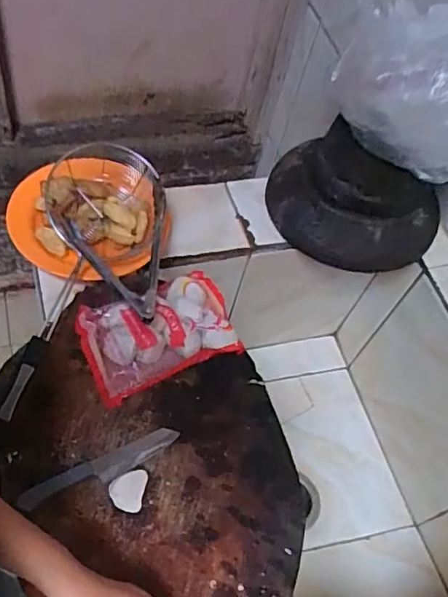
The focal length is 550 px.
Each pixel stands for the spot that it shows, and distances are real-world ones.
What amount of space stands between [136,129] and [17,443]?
94.2cm

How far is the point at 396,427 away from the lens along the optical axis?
3.045ft

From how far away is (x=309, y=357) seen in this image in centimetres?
104.4

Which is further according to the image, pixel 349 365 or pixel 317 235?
pixel 349 365

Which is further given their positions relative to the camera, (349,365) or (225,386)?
(349,365)

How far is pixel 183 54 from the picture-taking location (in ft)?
3.984

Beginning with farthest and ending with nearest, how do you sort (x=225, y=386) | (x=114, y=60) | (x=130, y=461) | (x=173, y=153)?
(x=173, y=153) → (x=114, y=60) → (x=225, y=386) → (x=130, y=461)

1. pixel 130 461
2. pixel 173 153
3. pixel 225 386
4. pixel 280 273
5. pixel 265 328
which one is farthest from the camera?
pixel 173 153

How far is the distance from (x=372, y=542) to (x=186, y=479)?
45.2cm

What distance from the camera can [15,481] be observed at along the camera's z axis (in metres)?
0.508

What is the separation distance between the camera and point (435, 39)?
632mm

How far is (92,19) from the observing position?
1.126 metres

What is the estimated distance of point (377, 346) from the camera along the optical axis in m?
0.980

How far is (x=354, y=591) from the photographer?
80.0 cm

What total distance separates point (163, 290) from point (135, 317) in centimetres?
7.9

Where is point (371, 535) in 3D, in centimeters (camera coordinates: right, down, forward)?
(23.2, 38.2, 86.7)

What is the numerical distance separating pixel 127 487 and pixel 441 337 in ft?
1.639

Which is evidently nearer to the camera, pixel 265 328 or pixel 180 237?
pixel 180 237

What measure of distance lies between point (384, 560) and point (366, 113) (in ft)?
2.084

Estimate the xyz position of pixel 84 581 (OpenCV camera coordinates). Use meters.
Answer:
(-0.110, 0.223, 0.392)

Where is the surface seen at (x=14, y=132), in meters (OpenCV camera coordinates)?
(-0.464, -0.356, 1.219)

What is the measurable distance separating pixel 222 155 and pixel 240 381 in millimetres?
855

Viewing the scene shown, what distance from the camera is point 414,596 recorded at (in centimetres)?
80.4
